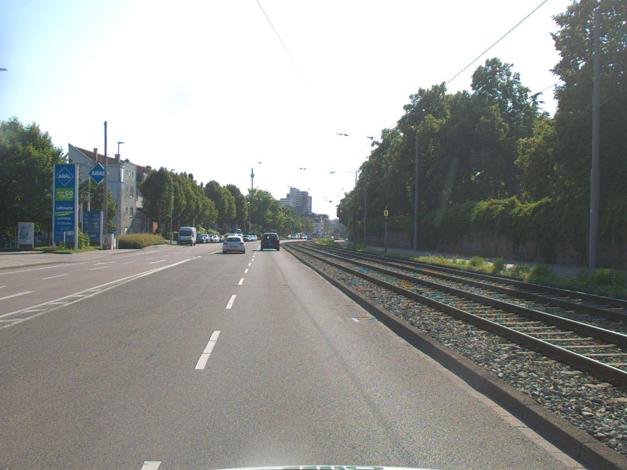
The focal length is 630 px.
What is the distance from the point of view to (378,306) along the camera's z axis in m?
12.9

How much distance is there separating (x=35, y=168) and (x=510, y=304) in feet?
166

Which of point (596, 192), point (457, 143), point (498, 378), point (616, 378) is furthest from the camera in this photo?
point (457, 143)

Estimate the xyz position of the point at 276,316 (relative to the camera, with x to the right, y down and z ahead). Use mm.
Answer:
(-709, 1477, 12073)

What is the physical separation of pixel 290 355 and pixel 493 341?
10.4 feet

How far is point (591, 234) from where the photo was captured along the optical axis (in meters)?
27.3

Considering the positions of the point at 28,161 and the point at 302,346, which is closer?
the point at 302,346

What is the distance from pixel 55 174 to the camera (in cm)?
5171

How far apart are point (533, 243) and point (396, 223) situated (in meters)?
32.8

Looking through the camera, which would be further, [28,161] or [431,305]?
[28,161]

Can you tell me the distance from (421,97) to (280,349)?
65319 millimetres

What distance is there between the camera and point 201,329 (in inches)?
401

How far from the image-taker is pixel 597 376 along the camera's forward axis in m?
7.18

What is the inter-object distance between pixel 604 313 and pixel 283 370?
861 cm

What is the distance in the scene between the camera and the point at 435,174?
57.2 metres

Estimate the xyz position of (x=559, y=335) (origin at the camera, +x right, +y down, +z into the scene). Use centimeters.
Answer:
(405, 157, 1052)

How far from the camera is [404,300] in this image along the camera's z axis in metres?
15.2

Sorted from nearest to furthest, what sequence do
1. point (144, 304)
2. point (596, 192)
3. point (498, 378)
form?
point (498, 378) < point (144, 304) < point (596, 192)

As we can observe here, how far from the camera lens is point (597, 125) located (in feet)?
89.5

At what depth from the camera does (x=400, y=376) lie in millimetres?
7141

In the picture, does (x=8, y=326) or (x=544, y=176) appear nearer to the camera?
(x=8, y=326)

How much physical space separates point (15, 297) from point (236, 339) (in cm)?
875

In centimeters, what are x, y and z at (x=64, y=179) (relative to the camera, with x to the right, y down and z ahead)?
(-2055, -438, 5162)
